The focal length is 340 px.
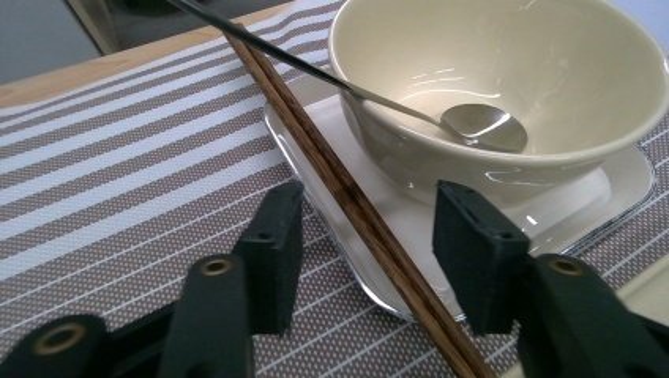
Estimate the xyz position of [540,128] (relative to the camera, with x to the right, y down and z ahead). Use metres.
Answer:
(0.102, -0.030, 0.169)

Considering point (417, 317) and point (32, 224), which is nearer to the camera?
point (417, 317)

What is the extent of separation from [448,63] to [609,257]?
0.386ft

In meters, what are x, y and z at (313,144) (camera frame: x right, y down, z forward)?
(-0.010, -0.021, 0.159)

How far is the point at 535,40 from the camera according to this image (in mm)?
163

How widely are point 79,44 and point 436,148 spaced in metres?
1.307

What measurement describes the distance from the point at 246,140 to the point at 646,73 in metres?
0.177

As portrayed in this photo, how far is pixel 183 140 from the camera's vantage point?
0.642 feet

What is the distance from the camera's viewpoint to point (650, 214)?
16.0 cm

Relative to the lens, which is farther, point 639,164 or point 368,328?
point 639,164

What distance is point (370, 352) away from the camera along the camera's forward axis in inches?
5.10

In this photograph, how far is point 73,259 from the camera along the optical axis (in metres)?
0.156

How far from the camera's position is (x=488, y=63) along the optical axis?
178 millimetres

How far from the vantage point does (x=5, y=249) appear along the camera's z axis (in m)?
0.160

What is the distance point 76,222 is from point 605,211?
250 mm

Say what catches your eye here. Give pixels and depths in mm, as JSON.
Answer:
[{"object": "spoon", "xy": [482, 125], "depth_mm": 178}, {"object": "striped mat", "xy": [117, 172], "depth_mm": 184}, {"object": "bowl", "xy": [505, 54], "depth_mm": 173}, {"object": "brown chopsticks", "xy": [347, 189], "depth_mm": 144}]

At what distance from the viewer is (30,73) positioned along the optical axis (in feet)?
3.323

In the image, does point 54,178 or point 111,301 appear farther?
point 54,178
